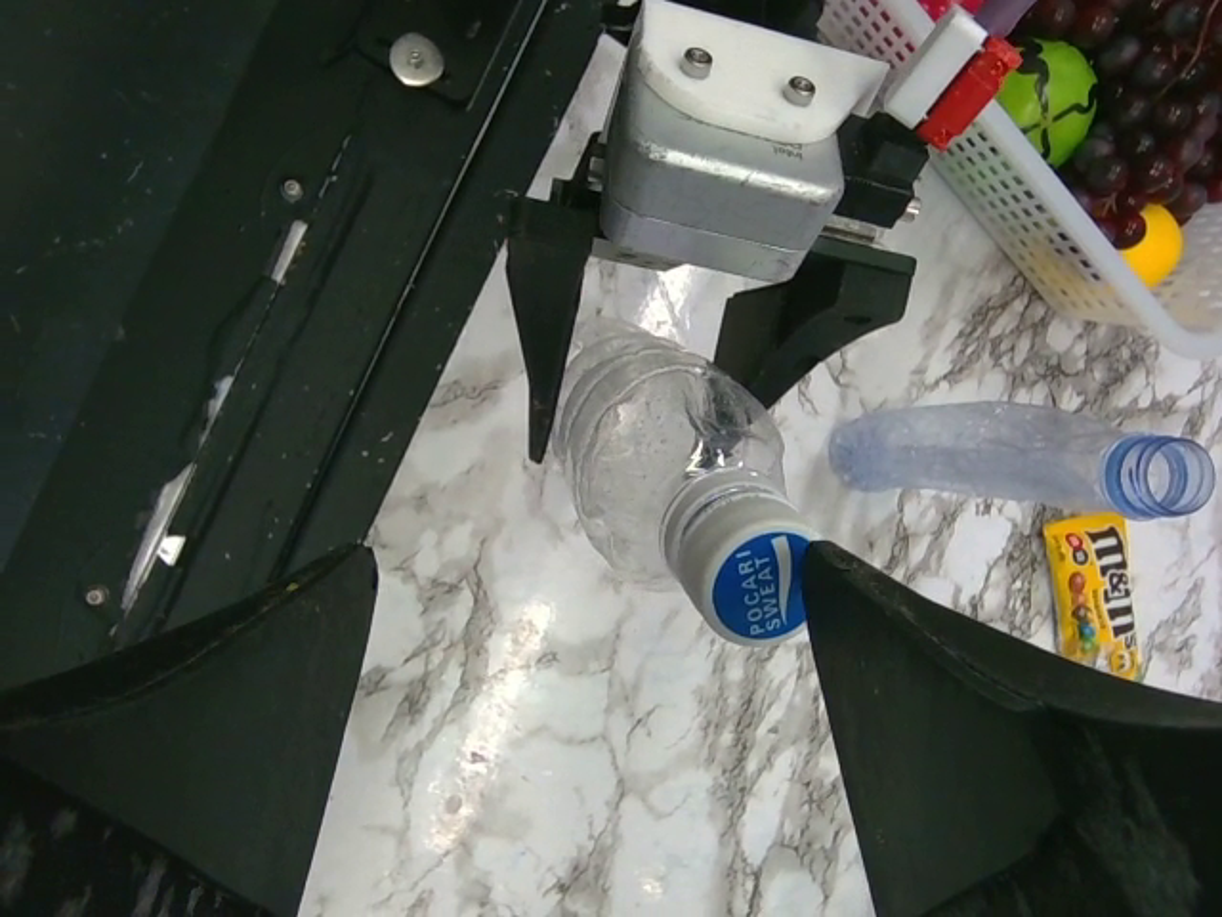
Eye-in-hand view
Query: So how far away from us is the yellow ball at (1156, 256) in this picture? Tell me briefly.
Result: Approximately 43.3 cm.
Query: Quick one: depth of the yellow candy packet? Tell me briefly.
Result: Roughly 49.2 cm from the viewpoint.
